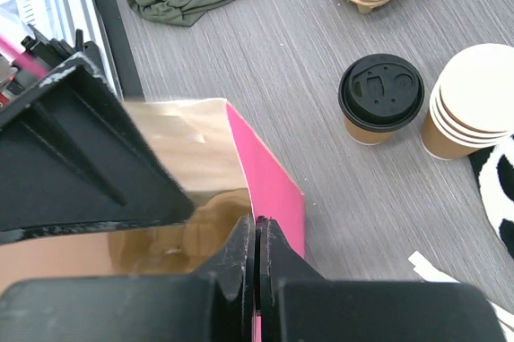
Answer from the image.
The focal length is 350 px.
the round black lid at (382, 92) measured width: 9 centimeters
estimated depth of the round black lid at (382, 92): 36 centimeters
